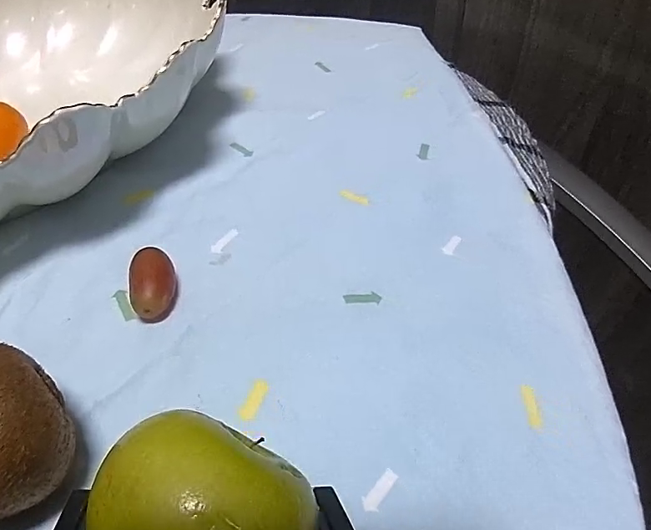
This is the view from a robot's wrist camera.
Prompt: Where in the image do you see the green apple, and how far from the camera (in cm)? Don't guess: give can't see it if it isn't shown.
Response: <200, 523>, 8 centimetres

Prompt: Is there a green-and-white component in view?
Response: no

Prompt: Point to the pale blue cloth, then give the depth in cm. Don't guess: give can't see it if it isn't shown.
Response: <403, 292>, 19 centimetres

